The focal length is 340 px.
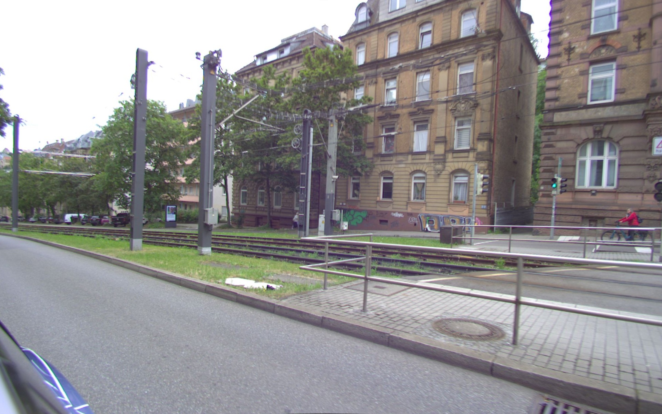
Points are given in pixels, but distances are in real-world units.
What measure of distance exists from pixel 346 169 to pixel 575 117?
13851 millimetres

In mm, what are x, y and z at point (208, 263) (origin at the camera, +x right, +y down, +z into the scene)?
(-3409, 1630, 10006)

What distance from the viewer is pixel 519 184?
29.2 meters

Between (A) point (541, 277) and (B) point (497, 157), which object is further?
(B) point (497, 157)

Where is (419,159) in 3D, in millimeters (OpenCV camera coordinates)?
(6760, -3226, 24790)

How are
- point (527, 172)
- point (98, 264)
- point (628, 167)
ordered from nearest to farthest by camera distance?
point (98, 264), point (628, 167), point (527, 172)

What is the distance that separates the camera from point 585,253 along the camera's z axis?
12.3 m

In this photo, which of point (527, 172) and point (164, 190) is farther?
point (164, 190)

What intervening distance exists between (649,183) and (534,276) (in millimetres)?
15383

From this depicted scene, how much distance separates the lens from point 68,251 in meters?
13.7

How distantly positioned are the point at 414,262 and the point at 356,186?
21.2 metres

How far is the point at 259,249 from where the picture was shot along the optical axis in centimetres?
1351

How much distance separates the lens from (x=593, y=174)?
1889 cm

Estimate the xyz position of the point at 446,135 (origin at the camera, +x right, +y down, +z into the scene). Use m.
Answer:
(8.25, -4.66, 23.59)

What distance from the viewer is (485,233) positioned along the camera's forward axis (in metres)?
21.9

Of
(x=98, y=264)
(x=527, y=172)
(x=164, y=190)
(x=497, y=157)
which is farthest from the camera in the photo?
(x=164, y=190)

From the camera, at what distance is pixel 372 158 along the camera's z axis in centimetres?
2739

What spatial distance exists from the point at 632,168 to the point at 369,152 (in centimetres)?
1590

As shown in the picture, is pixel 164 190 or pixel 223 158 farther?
pixel 164 190

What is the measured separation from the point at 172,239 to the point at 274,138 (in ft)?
38.5

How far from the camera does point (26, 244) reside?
1938 cm

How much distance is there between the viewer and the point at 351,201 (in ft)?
94.1

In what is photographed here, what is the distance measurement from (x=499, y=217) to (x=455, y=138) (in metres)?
5.86
